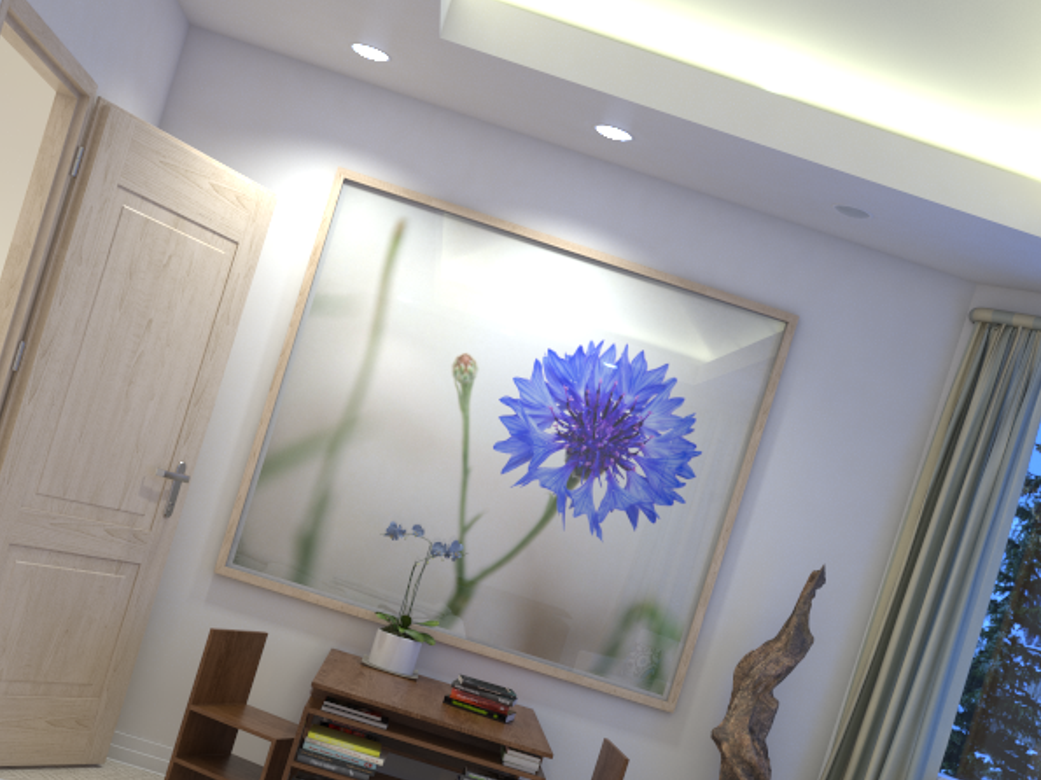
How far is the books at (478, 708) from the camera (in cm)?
496.7
